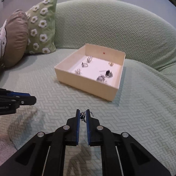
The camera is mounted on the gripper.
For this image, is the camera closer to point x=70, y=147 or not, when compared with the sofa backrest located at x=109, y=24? yes
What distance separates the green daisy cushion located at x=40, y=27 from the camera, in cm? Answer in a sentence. It's roughly 29.1 centimetres from the lens.
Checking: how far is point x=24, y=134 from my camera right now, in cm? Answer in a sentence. I'd say 13.0 centimetres.
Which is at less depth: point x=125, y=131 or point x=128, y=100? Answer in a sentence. It's point x=125, y=131.
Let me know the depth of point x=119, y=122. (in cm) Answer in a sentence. It's about 16.6 centimetres away.
